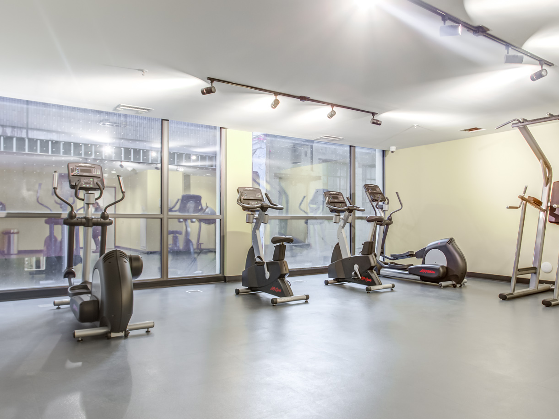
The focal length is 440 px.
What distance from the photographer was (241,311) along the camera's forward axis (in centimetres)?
507

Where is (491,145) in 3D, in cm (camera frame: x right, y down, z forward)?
(372, -112, 740)

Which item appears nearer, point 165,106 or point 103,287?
point 103,287

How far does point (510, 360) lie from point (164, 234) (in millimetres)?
5313

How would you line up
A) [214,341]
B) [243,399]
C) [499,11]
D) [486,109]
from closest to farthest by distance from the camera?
[243,399], [499,11], [214,341], [486,109]

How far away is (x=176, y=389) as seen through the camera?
2761mm

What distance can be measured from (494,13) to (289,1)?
1514 mm

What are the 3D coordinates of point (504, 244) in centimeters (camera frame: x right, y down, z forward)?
(385, 60, 719)

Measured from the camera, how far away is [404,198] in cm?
907

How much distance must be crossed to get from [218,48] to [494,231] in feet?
18.7

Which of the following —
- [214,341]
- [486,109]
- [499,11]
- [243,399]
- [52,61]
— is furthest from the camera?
[486,109]

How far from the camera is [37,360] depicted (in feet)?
11.3

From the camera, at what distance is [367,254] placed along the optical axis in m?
6.69

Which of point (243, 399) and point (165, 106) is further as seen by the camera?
point (165, 106)

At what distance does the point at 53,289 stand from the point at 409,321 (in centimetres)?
470

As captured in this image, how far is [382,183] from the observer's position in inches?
373

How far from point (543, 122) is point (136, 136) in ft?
19.5

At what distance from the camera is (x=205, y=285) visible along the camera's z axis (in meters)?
7.13

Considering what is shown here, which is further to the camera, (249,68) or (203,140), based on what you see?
(203,140)

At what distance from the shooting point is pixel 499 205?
7.27m

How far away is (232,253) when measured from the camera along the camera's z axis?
24.7 feet

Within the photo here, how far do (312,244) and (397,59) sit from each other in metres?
4.99

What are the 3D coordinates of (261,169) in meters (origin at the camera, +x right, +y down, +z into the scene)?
(-0.31, -0.73, 8.20)
